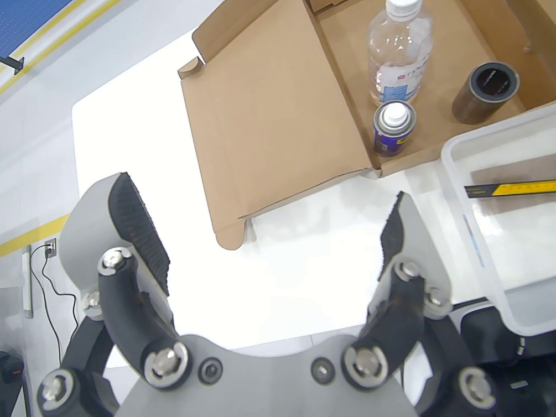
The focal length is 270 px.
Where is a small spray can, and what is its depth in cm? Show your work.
Position in the image: (395, 129)
Endpoints: (373, 128), (414, 128)
Span in pixels = 414 - 373 = 41 px
Physical span ≈ 4.2 cm
Distance from the camera = focal length × physical span / span in pixels = 270 × 4.2 / 41 = 27.7 cm
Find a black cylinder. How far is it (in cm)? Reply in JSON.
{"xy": [485, 92], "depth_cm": 30.6}
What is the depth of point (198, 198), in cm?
47.0
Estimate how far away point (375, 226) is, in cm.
36.9
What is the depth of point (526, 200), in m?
0.314
